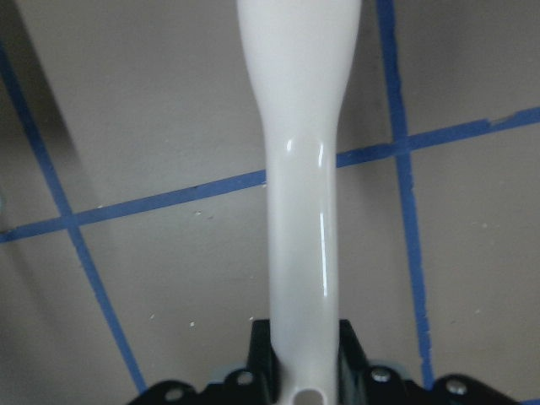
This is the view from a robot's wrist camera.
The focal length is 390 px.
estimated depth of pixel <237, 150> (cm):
26.2
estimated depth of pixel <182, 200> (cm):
27.7
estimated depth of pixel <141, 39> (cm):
24.1
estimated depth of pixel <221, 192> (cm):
27.3
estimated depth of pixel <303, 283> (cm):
13.3
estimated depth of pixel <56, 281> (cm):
30.7
